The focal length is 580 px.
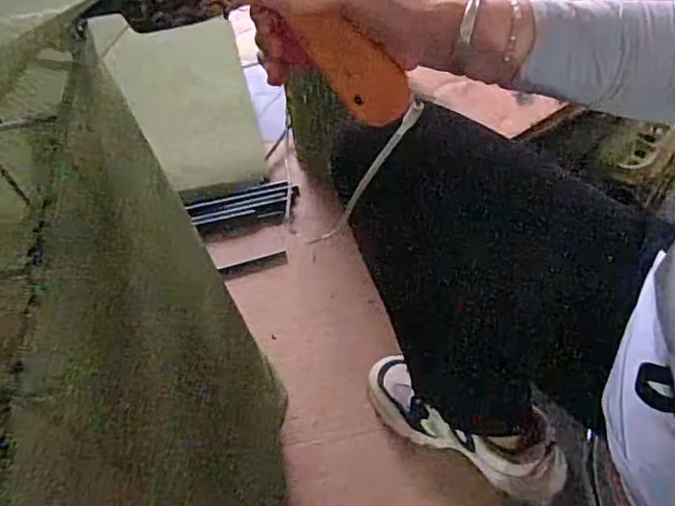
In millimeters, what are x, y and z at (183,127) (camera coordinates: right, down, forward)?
(-270, -225, 1024)

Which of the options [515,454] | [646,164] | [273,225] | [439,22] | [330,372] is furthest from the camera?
[273,225]

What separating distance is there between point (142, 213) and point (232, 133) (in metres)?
0.24

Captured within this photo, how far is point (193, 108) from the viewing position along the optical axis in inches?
41.06

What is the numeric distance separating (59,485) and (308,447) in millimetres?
280

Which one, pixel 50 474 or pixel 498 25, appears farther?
pixel 50 474

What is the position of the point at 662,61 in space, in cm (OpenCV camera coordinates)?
(22.1, -13.0, 36.4)

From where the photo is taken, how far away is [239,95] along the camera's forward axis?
3.553 feet

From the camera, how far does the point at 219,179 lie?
1.01 metres

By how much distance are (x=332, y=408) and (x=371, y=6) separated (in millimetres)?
586

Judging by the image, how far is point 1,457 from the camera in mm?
702

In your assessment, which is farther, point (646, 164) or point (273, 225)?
point (273, 225)

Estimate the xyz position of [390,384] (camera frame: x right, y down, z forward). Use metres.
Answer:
(0.068, 0.160, 0.759)

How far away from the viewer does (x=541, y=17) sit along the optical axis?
0.37 m

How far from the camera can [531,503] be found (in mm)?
708

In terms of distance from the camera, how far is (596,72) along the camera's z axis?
0.38 metres

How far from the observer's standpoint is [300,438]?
799mm

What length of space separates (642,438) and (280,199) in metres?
0.71

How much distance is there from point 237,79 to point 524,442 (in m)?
0.78

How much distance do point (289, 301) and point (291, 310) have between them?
0.02m

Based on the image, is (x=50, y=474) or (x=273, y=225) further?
(x=273, y=225)

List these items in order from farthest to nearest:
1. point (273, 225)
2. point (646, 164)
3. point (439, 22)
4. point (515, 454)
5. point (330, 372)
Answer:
point (273, 225) → point (330, 372) → point (515, 454) → point (646, 164) → point (439, 22)

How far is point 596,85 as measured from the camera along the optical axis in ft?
1.25
